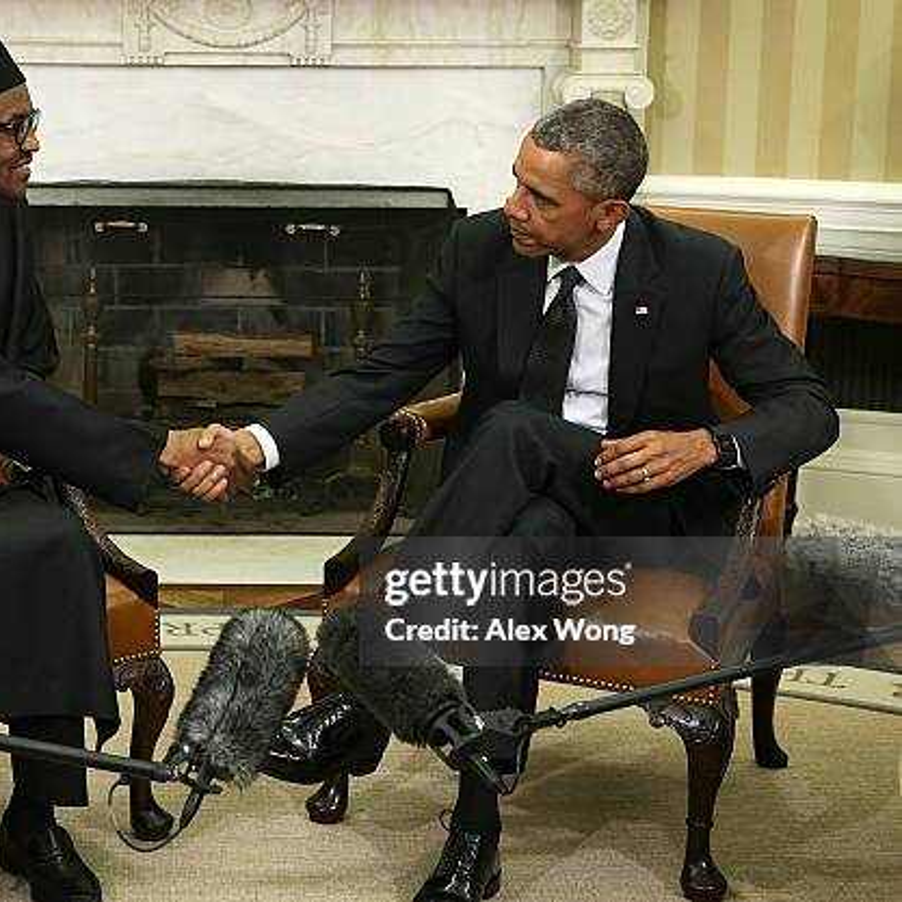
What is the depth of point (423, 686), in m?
3.094
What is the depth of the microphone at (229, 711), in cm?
290.9
